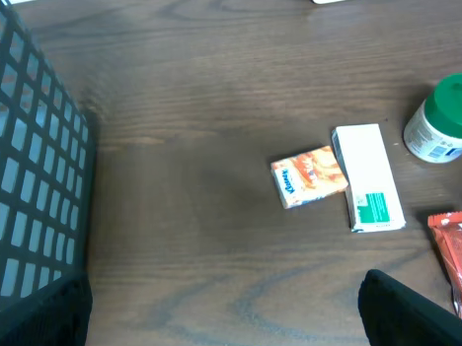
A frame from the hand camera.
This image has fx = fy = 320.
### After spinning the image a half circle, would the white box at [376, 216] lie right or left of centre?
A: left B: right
A

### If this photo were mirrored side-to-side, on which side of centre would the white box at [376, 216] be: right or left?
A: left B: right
A

